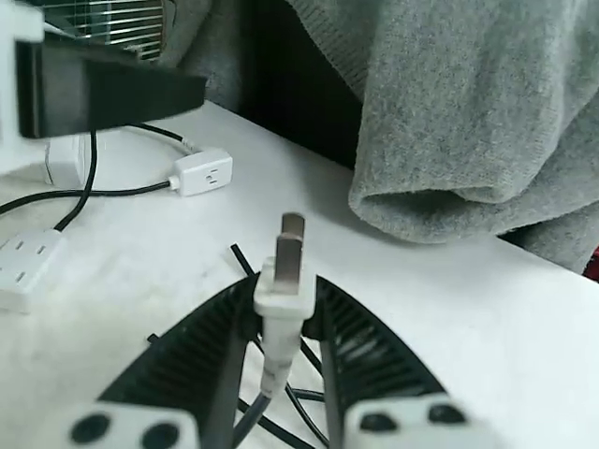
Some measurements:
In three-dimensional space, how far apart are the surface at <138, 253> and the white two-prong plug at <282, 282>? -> 22.2 cm
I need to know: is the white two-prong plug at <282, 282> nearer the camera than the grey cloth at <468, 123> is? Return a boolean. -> true
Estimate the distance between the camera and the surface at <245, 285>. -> 12.4 cm
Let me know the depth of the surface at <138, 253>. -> 30.9 cm
